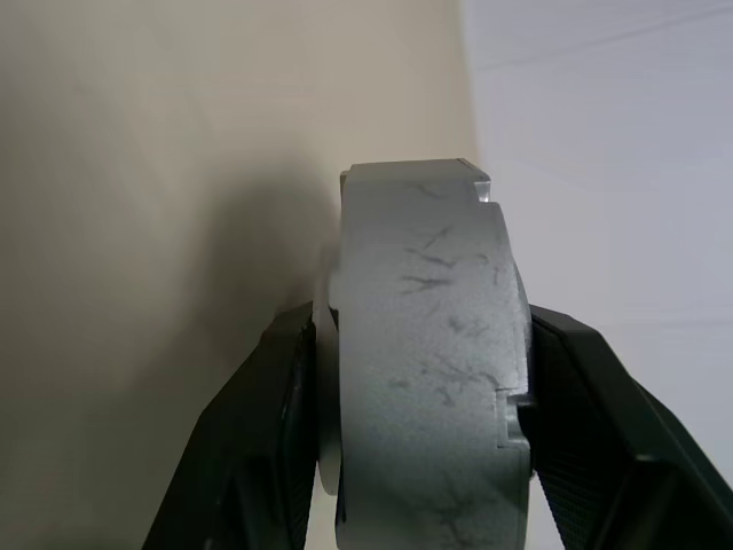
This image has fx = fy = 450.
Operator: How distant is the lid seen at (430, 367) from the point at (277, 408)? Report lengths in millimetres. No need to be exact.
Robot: About 22 millimeters apart.
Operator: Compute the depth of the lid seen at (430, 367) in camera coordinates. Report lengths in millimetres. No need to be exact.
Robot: I'd estimate 66 millimeters.
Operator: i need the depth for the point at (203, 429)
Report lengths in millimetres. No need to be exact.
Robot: Depth: 61 millimeters.
